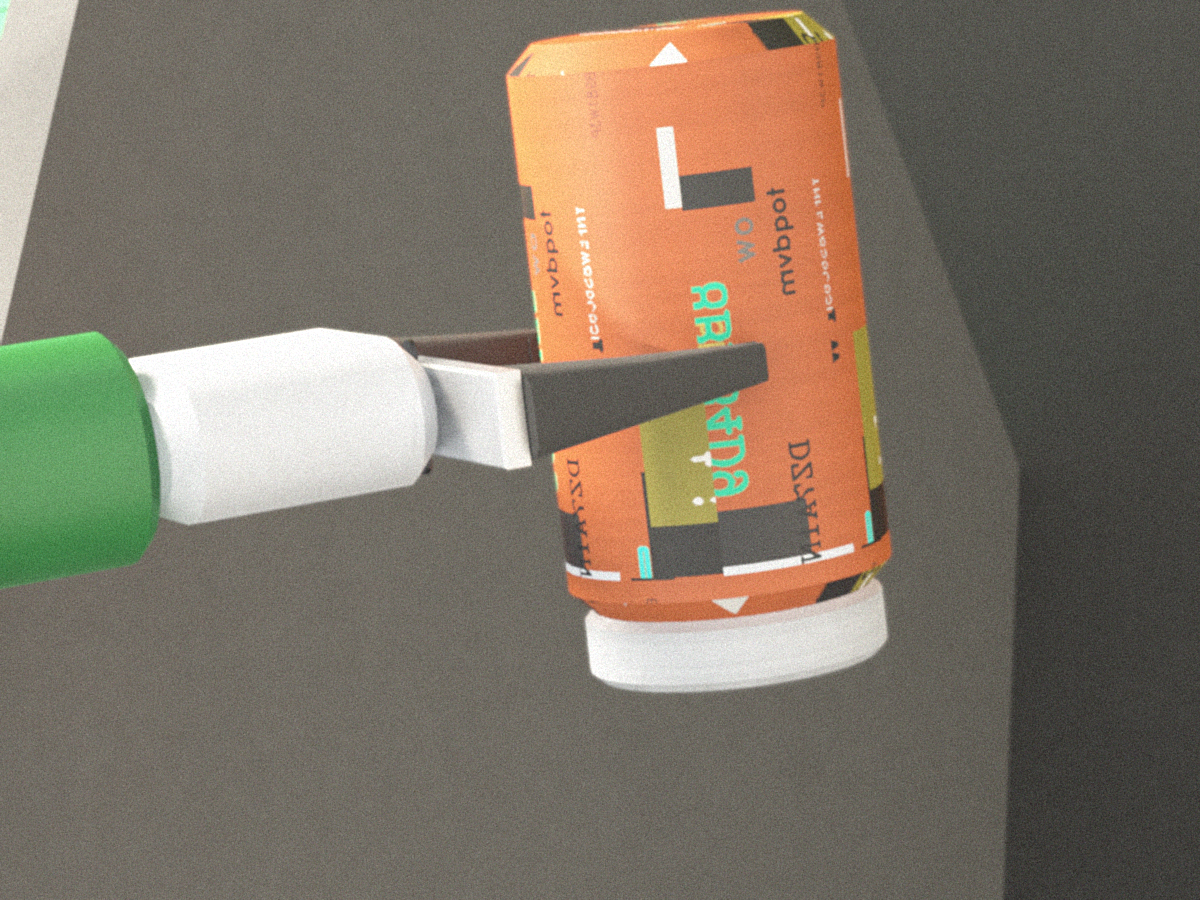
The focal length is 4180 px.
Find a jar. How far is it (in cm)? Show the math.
Pixel: (696, 250)
Edges: (667, 23), (745, 687)
Size in the image = √((745 − 667)² + (687 − 23)²) = 669 px
True size ≈ 14.0 cm
Depth = focal length × true size / size in the image = 4180 × 14.0 / 669 = 87.5 cm
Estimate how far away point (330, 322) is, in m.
1.212
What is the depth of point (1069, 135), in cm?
227.3
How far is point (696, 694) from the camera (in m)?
1.531
